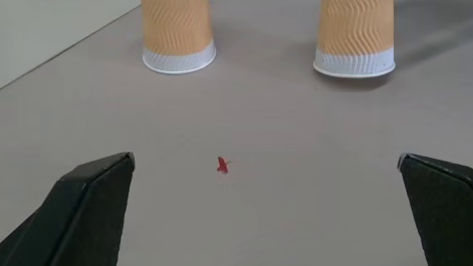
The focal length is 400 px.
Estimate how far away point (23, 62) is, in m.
0.377
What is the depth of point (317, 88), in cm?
33.4
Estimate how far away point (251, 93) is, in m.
0.332
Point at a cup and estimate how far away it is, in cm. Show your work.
Pixel: (178, 34)
Opposite edges: (142, 16), (209, 14)
Span in pixels = sqrt((209 - 142)**2 + (16 - 14)**2) = 67 px
True span ~ 5.7 cm
Depth = focal length * true span / span in pixels = 400 * 5.7 / 67 = 34.0 cm
